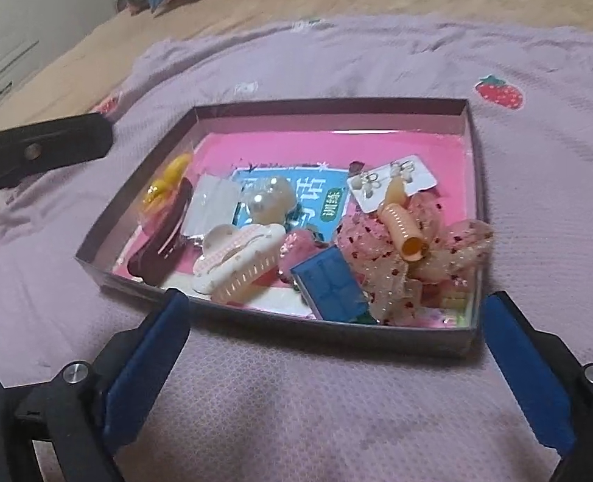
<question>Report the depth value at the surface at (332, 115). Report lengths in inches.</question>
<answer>Maybe 14.0 in.</answer>
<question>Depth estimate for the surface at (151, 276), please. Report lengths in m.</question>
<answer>It's about 0.278 m away.</answer>
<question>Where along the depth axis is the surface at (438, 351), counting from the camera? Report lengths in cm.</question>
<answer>Maybe 19.4 cm.</answer>
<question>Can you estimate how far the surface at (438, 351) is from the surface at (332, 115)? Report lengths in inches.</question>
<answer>They're about 9.9 in apart.</answer>
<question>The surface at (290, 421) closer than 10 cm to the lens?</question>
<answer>No</answer>
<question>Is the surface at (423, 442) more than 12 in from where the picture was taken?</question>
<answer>No</answer>
